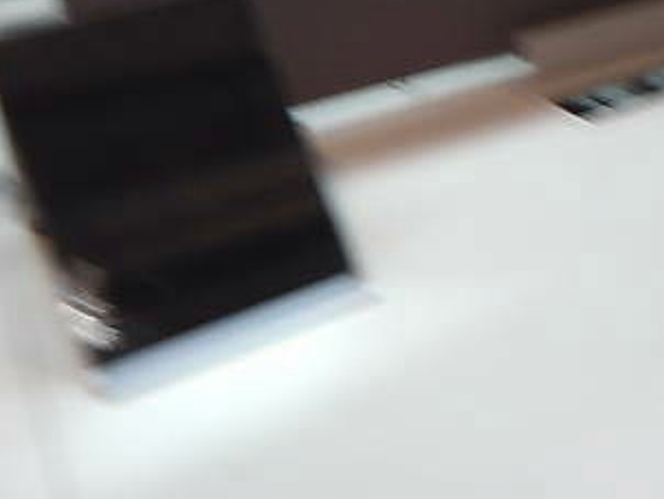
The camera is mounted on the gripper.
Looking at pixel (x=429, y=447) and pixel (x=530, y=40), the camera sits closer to pixel (x=429, y=447).
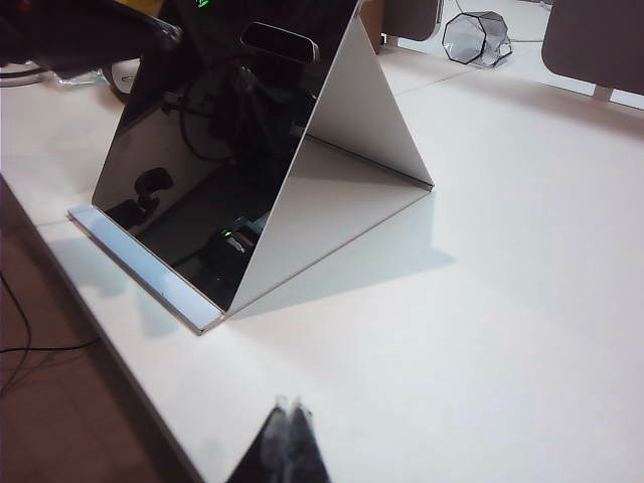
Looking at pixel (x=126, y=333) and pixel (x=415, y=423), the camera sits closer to pixel (x=415, y=423).
